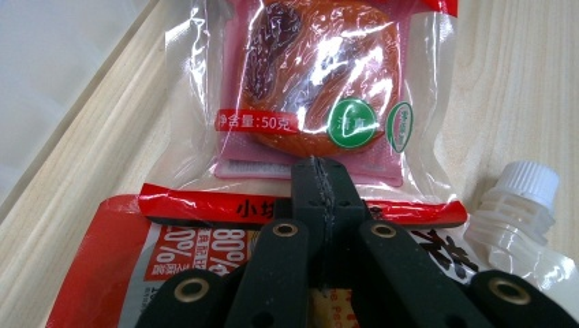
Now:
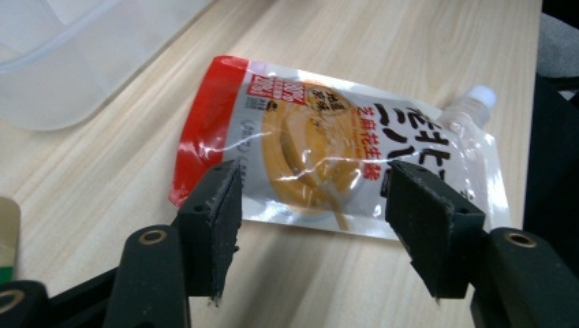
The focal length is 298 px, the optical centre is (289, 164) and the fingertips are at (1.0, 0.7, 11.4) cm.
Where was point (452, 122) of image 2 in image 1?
[491, 246]
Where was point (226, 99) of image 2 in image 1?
[105, 301]
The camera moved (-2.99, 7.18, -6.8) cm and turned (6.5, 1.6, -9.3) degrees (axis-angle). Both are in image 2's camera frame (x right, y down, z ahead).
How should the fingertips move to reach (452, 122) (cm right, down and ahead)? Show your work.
In image 1: (491, 246)
Lens distortion: small
Corrected for the turn = (491, 246) rotated by (-6.5, -1.6, 9.3) degrees = (469, 314)
Disparity in y = 314 - 122 = 192 px
Pixels from centre = 314 - 164 = 150 px
Depth = (focal length × move down - pixels from centre × move ahead) / disparity = (298 × 7.18 - 150 × (-6.8)) / 192 = (2139.64 - (-1020)) / 192 = 3159.64 / 192 = 16.5 cm
Right of the camera = (x - centre x) × depth / focal length = (452 - 289) × 16.5 / 298 = 9.0 cm
Down from the camera = (y - centre y) × depth / focal length = (122 - 164) × 16.5 / 298 = -2.3 cm
From the fingertips = (right, down, depth) - fingertips = (9.0, -2.3, 16.5) - (1.0, 0.7, 11.4) = (8.0, -3.0, 5.1) cm
Is that point where the fingertips would close? no
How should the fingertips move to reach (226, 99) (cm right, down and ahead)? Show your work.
In image 1: (105, 301)
Lens distortion: small
Corrected for the turn = (105, 301) rotated by (-6.5, -1.6, 9.3) degrees = (58, 312)
Disparity in y = 312 - 99 = 213 px
Pixels from centre = 312 - 164 = 148 px
Depth = (focal length × move down - pixels from centre × move ahead) / disparity = (298 × 7.18 - 148 × (-6.8)) / 213 = (2139.64 - (-1006.4)) / 213 = 3146.04 / 213 = 14.8 cm
Right of the camera = (x - centre x) × depth / focal length = (226 - 289) × 14.8 / 298 = -3.1 cm
Down from the camera = (y - centre y) × depth / focal length = (99 - 164) × 14.8 / 298 = -3.2 cm
From the fingertips = (right, down, depth) - fingertips = (-3.1, -3.2, 14.8) - (1.0, 0.7, 11.4) = (-4.1, -3.9, 3.4) cm
Is that point where the fingertips would close? no
